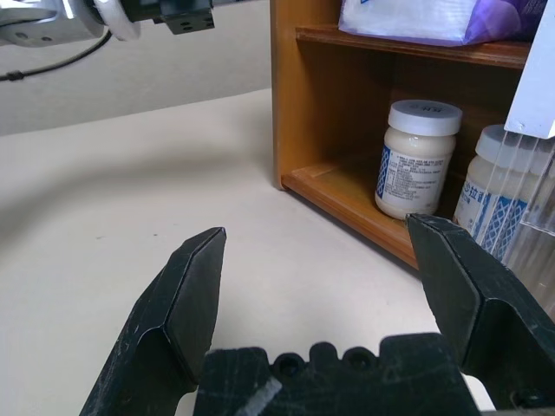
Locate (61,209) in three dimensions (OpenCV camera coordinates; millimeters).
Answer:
(-204, 4, 324)

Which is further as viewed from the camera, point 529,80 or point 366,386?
point 529,80

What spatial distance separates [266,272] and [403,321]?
0.328ft

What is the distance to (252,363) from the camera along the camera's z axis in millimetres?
61

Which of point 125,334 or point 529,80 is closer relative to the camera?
point 125,334

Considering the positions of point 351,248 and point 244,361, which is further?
point 351,248

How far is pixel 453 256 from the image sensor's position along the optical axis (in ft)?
0.252

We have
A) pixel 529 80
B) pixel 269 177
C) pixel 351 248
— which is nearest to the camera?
pixel 529 80

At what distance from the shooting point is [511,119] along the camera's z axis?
0.519ft

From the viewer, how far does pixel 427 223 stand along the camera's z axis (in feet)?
0.304

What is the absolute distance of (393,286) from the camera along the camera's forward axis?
246 millimetres

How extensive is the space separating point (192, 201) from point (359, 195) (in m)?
0.166

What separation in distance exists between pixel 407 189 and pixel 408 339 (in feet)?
0.643

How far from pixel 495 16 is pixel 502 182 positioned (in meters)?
0.087

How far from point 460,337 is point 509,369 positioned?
1.0cm

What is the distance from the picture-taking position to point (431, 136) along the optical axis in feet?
0.717

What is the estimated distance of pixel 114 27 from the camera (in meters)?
0.208

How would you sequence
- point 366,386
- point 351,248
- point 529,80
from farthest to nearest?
1. point 351,248
2. point 529,80
3. point 366,386

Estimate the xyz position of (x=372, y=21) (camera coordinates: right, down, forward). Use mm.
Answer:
(65, -121, 222)

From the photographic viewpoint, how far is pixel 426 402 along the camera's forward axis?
0.171 feet

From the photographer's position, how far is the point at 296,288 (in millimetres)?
242

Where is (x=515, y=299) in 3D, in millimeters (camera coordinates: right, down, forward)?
(46, 18, 65)
